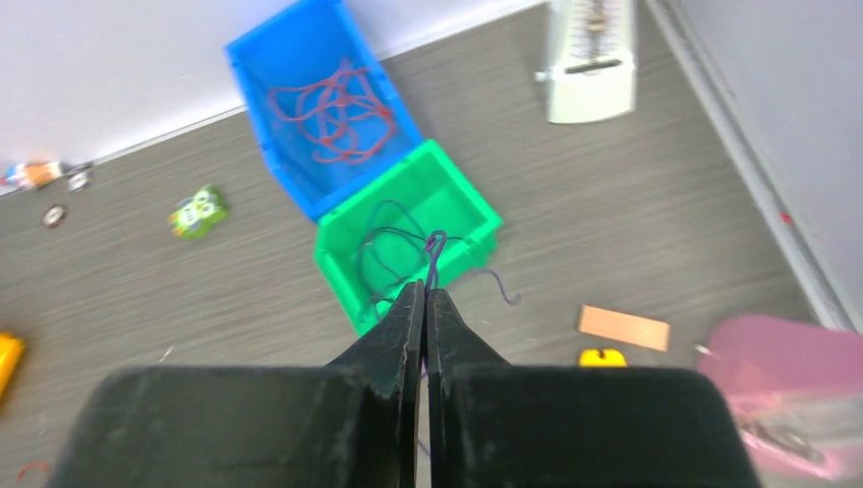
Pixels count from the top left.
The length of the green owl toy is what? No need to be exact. Roughly 8 centimetres at its longest.
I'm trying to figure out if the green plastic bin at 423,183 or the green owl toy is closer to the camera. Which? The green plastic bin is the nearer one.
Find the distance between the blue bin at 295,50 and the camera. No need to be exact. 55 centimetres, roughly.
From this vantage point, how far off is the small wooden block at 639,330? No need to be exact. I'd say 40 centimetres.
